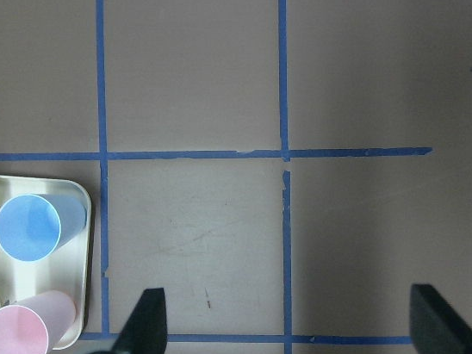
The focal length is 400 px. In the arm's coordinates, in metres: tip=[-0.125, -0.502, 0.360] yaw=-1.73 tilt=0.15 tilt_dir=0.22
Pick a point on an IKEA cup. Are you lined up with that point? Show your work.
IKEA cup: pixel (34, 223)
Spot straight below the gripper: (279, 203)
Gap right in the image ~ -0.304 m
Gap up in the image ~ -0.019 m
Image right, in the arm's axes = (cos(yaw), sin(yaw)) = (cos(-1.73), sin(-1.73)) = (-0.159, -0.987)
Image up, in the arm's axes = (-sin(yaw), cos(yaw)) = (0.987, -0.159)
Move = gap right * image right + gap up * image up = -0.304 * (-0.159, -0.987) + (-0.019) * (0.987, -0.159) = (0.030, 0.303) m
Target = tip + move = (-0.125, -0.502) + (0.030, 0.303) = (-0.095, -0.199) m
Distance to move = sqrt(0.030**2 + 0.303**2) = 0.304 m
Lined up (within 0.02 m)? 0.304 >= 0.02, so no
